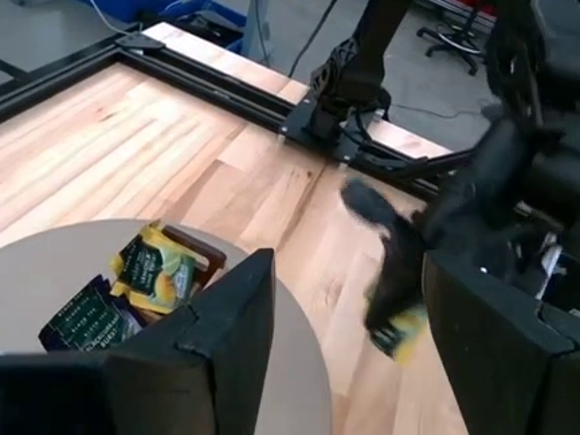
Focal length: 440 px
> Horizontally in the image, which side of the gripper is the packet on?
left
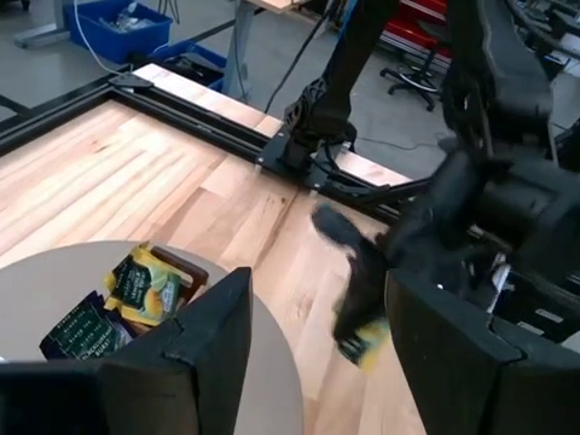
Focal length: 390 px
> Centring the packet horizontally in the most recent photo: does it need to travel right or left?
right
